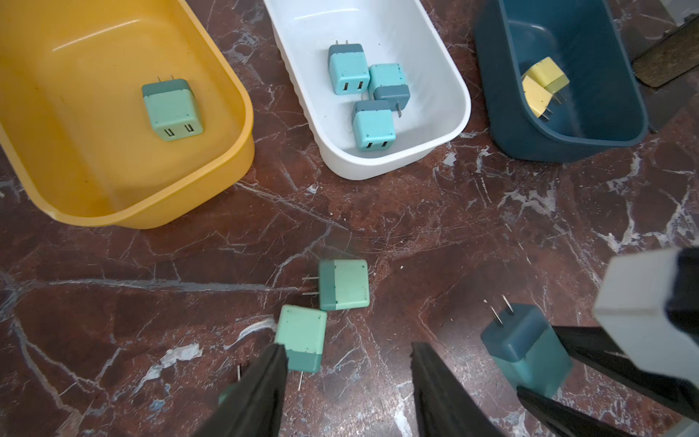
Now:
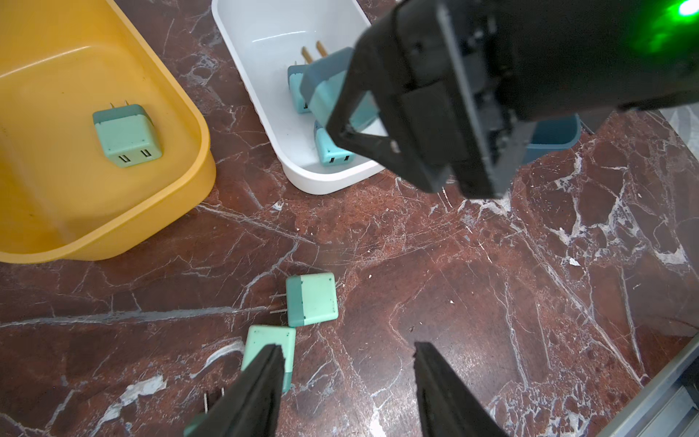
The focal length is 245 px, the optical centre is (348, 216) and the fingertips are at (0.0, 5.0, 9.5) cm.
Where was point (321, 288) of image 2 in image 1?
[354, 275]
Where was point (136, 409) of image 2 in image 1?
[174, 372]
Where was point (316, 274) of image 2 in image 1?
[349, 260]
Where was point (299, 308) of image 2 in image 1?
[331, 292]
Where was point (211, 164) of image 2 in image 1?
[251, 142]
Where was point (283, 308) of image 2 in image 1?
[315, 291]
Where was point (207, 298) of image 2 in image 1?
[242, 274]
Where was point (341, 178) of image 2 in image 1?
[377, 165]
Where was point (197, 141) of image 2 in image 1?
[238, 118]
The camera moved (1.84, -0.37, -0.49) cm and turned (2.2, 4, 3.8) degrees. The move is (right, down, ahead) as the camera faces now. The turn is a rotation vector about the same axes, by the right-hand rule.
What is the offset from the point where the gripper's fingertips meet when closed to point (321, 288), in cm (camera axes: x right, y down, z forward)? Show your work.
Match in image 1: (354, 275)
Lens distortion: small
Without the rotation = (354, 275) rotated by (-2.2, -4, -3.8) degrees = (341, 285)
Disparity in x = 341 - 321 = 20 px
Pixels from centre = 341 - 348 = -7 px
Depth = (focal length · move right - pixels from centre · move ahead) / disparity = (245 · 1.84 - (-7) · (-0.49)) / 20 = (450.8 - 3.43) / 20 = 447.37 / 20 = 22.4 cm
Right of the camera ≈ -2.4 cm
Down from the camera ≈ 6.1 cm
Offset = (right, down, depth) - fingertips = (-2.4, 6.1, 22.4) - (0.0, 5.0, 9.5) = (-2.4, 1.1, 12.9) cm
Between the fingers? no
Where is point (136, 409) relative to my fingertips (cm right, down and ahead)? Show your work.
Match in image 1: (174, 372)
Lens distortion: small
Without the rotation = (174, 372) rotated by (-2.2, -4, -3.8) degrees = (154, 407)
Disparity in x = 154 - 136 = 18 px
Pixels from centre = 154 - 348 = -194 px
Depth = (focal length · move right - pixels from centre · move ahead) / disparity = (245 · 1.84 - (-194) · (-0.49)) / 18 = (450.8 - 95.06) / 18 = 355.74 / 18 = 19.8 cm
Right of the camera ≈ -17.1 cm
Down from the camera ≈ 14.6 cm
Offset = (right, down, depth) - fingertips = (-17.1, 14.6, 19.8) - (0.0, 5.0, 9.5) = (-17.1, 9.6, 10.3) cm
Between the fingers? no
